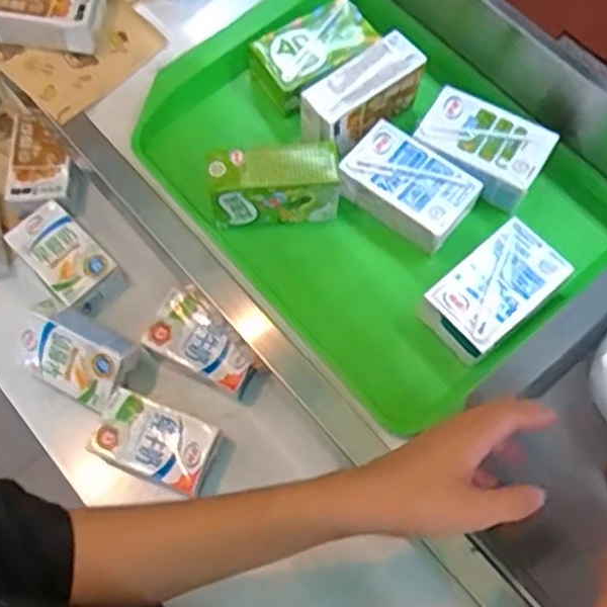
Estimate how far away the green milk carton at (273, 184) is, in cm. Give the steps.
Endpoints: (210, 189), (340, 179)
Real span: about 11.1 cm
Apparent span = sqrt((340 - 210)^2 + (189 - 179)^2) = 130 px
Focal length: about 730 px
Depth = focal length * real span / apparent span = 730 * 11.1 / 130 = 62.3 cm
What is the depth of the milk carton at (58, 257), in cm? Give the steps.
Endpoints: (29, 214), (107, 303)
Real span: about 12.1 cm
Apparent span = sqrt((107 - 29)^2 + (303 - 214)^2) = 118 px
Depth = focal length * real span / apparent span = 730 * 12.1 / 118 = 74.9 cm
